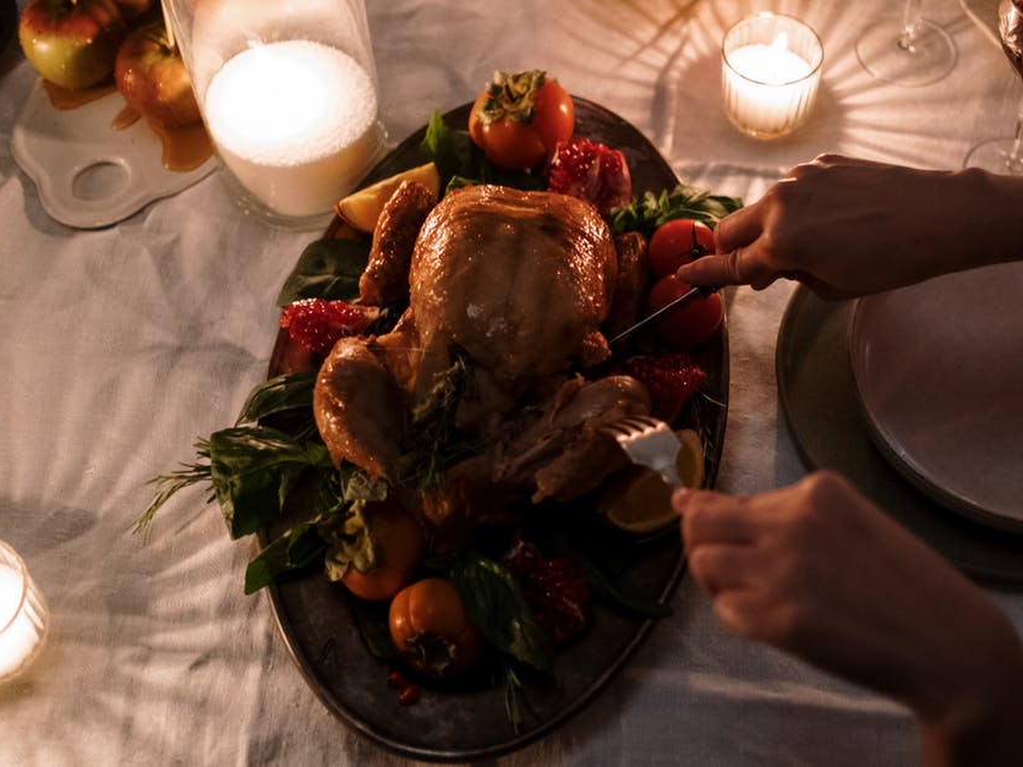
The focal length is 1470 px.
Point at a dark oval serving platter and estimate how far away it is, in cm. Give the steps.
Location: (581, 663)
Edge pixels: (411, 751), (663, 163)
Apparent size = √((663 − 411)² + (751 − 163)²) = 640 px
Real size ≈ 36.7 cm
Depth = focal length × real size ÷ apparent size = 1470 × 36.7 ÷ 640 = 84.3 cm
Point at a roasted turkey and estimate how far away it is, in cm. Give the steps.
Location: (493, 343)
Edge pixels: (428, 522), (537, 192)
Apparent size = √((537 − 428)² + (522 − 192)²) = 348 px
Real size ≈ 20.6 cm
Depth = focal length × real size ÷ apparent size = 1470 × 20.6 ÷ 348 = 87.0 cm
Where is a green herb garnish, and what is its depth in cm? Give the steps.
Location: (669, 209)
Edge pixels: (607, 218), (740, 200)
Apparent size = √((740 − 607)² + (218 − 200)²) = 134 px
Real size ≈ 9.1 cm
Depth = focal length × real size ÷ apparent size = 1470 × 9.1 ÷ 134 = 99.8 cm
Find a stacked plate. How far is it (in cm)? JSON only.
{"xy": [1015, 406], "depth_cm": 92.2}
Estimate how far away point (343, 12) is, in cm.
103.8
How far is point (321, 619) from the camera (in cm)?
85.6
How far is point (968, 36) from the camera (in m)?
1.16
